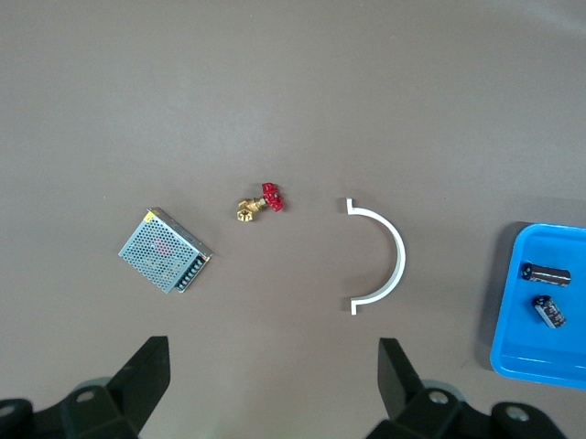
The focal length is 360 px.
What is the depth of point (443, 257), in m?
0.600
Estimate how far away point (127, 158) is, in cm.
61.9
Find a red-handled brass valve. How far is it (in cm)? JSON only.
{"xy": [271, 198], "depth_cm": 56.5}
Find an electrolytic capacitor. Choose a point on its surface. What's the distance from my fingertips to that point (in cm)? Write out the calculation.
Where the fingertips would meet: pixel (273, 357), depth ≈ 16.4 cm
Electrolytic capacitor: pixel (548, 310), depth ≈ 57.9 cm
Forward = object depth − fingertip depth = 57.9 − 16.4 = 41.5 cm
Right of the fingertips ≈ 42.6 cm
Down from the fingertips ≈ 8.1 cm
Straight-line distance = √(forward² + right² + down²) = √(41.5² + 42.6² + 8.1²) = 60.0 cm
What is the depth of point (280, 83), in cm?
58.2
